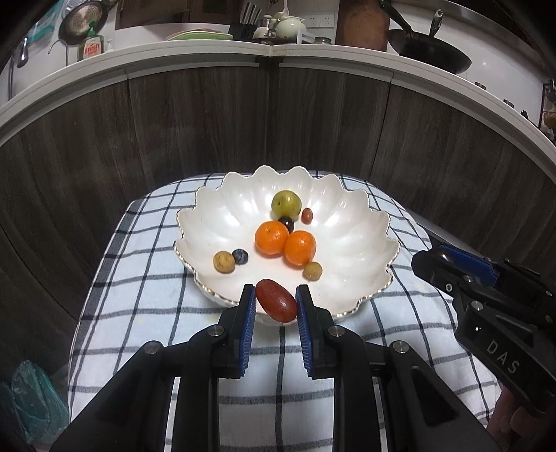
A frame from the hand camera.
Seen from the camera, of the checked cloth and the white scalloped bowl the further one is the white scalloped bowl.
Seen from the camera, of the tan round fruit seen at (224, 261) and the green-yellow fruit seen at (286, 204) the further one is the green-yellow fruit.
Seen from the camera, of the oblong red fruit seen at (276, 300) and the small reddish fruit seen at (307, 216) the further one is the small reddish fruit.
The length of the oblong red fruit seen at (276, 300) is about 3.0 centimeters.
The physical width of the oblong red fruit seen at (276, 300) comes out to 1.7 centimeters.
